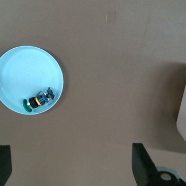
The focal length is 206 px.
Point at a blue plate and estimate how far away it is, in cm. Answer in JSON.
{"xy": [17, 73], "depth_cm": 55.2}
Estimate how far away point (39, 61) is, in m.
0.545
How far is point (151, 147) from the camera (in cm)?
59.1
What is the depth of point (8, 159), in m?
0.147
